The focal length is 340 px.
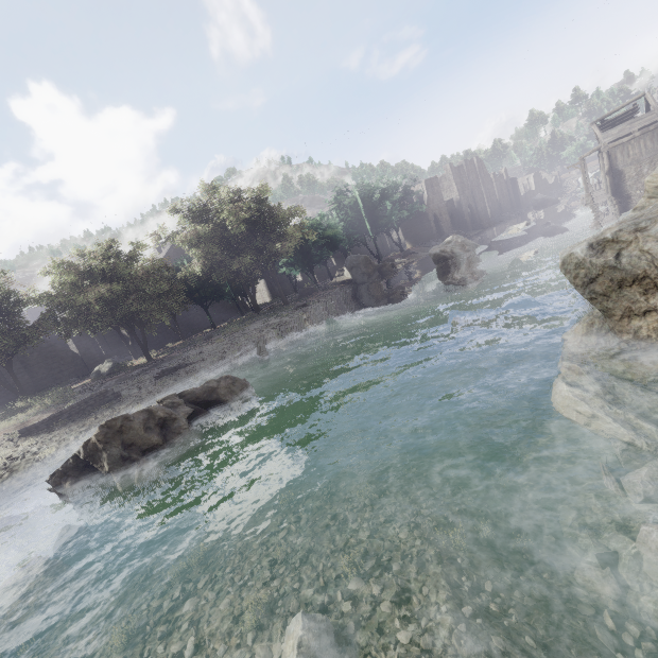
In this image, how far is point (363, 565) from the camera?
4930 mm

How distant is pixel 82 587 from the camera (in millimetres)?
6790

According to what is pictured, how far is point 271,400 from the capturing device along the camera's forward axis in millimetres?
12517

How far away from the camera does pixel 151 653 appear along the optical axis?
4788mm

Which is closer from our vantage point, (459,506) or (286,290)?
(459,506)

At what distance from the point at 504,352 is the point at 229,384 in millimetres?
9221

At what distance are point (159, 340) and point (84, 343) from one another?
7336 millimetres

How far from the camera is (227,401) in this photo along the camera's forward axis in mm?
11243

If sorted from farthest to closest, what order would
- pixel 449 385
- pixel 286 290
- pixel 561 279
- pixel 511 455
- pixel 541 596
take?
pixel 286 290 → pixel 561 279 → pixel 449 385 → pixel 511 455 → pixel 541 596

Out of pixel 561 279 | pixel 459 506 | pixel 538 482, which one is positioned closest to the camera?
pixel 459 506

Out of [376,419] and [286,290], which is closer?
[376,419]

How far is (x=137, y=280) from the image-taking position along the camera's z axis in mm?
20528

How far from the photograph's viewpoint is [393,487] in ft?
21.3

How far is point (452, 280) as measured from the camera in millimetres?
27570

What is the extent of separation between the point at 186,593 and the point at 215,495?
9.38 ft

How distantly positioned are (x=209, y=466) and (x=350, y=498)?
5.17 m

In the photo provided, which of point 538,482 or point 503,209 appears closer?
point 538,482

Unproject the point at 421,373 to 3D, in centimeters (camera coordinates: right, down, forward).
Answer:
(321, 153, 1180)

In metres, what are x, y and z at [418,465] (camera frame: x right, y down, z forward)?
(1.85, 2.82, 7.04)

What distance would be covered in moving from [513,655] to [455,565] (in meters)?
1.08

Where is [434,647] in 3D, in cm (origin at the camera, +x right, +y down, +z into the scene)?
(113, 341, 364)

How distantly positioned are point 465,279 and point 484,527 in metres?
22.5

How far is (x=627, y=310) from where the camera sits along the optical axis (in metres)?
6.30
